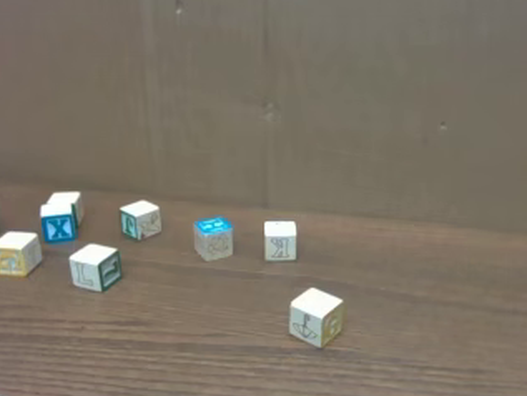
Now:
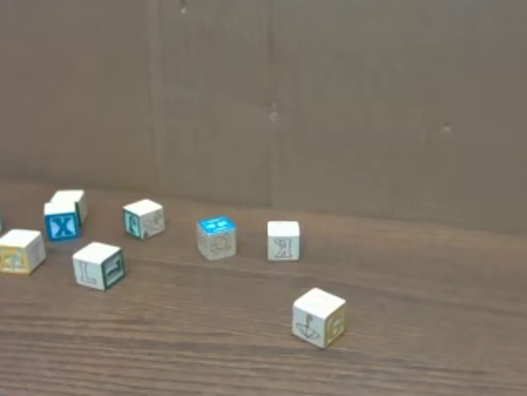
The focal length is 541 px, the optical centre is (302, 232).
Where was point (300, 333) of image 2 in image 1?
[297, 333]
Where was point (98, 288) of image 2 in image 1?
[95, 290]
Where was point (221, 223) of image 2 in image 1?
[218, 224]
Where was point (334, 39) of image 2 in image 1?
[330, 38]
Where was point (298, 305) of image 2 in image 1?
[295, 305]
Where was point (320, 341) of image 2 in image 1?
[317, 341]
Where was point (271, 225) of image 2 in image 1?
[268, 225]
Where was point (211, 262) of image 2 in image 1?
[209, 262]
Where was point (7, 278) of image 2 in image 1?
[3, 280]
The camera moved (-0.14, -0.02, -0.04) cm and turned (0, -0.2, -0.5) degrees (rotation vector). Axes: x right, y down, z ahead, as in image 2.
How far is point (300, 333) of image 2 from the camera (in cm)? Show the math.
In image 1: (297, 333)
Lens distortion: small
Without the rotation = (297, 333) rotated by (0, 0.2, 0.5) degrees = (298, 333)
Shift in x = 298 − 300 = -2 px, too small to triangulate
Estimated depth ≈ 41.7 cm
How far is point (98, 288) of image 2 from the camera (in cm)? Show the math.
In image 1: (95, 290)
Lens distortion: small
Without the rotation = (95, 290) rotated by (0, 0.2, 0.5) degrees = (97, 288)
Shift in x = 97 − 98 = -1 px, too small to triangulate
Estimated depth ≈ 47.5 cm
